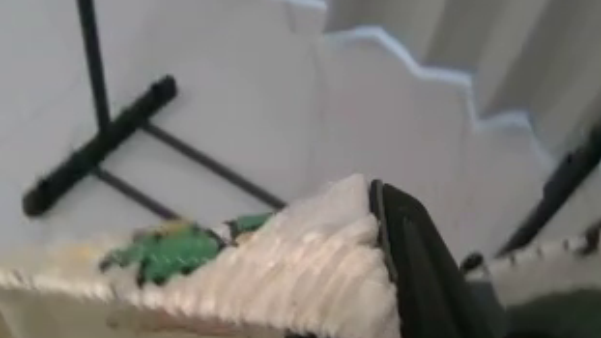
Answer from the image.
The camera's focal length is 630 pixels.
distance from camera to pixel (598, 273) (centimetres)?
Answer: 73.8 centimetres
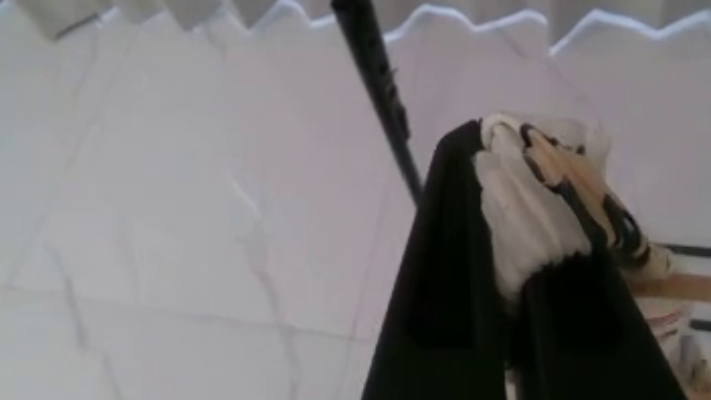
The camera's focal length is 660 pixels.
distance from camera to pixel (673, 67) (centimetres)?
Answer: 137.1 centimetres
